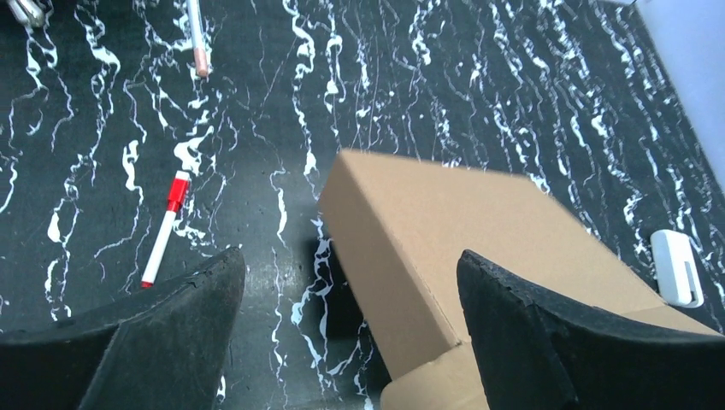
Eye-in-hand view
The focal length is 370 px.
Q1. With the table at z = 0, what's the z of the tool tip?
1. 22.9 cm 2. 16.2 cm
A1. 1

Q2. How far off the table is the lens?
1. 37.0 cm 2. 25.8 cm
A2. 1

